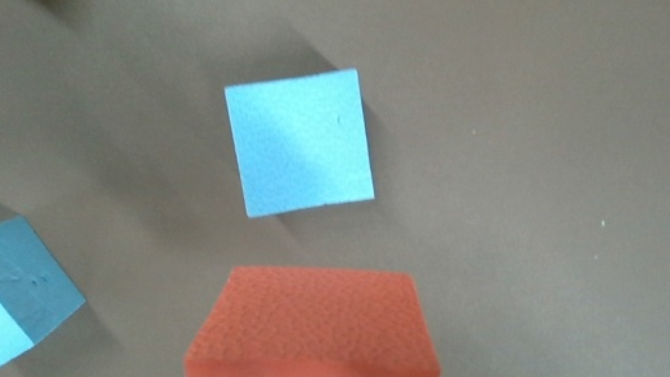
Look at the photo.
What's the minimum gripper opening that fits around the light blue block at (299, 135)? Report lengths in mm. No need to be exact.
=> Measured across, the light blue block at (299, 135) comes to 58 millimetres.
Distance from camera: which is greater, the light blue block at (299, 135) or the orange block at (313, 365)?
=> Measured from the camera, the farther of the light blue block at (299, 135) and the orange block at (313, 365) is the light blue block.
